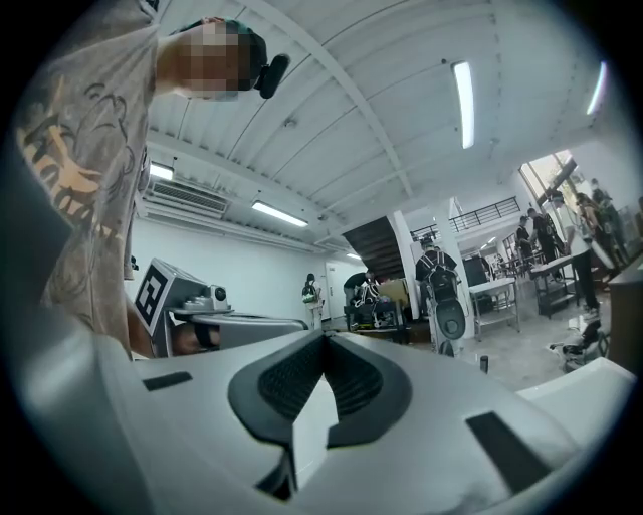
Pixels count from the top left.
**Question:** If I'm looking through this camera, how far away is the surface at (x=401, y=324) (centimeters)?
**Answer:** Roughly 237.0 centimeters.

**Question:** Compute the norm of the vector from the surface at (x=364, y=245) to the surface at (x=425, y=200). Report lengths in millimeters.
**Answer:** Roughly 2131 millimeters.

